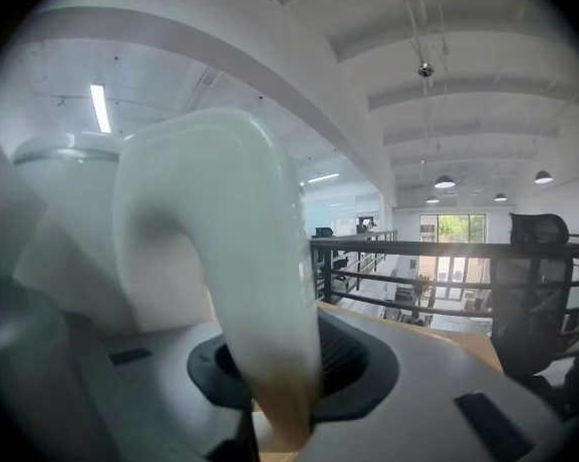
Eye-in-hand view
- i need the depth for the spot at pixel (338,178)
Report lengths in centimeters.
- About 556.2 centimeters
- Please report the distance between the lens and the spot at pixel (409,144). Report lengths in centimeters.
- About 331.5 centimeters
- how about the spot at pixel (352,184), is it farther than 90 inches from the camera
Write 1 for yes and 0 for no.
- 1
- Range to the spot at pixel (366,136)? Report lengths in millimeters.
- About 2329 millimeters
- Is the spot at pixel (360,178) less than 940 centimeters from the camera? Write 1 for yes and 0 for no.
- 1
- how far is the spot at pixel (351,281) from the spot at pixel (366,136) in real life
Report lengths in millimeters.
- About 2647 millimeters
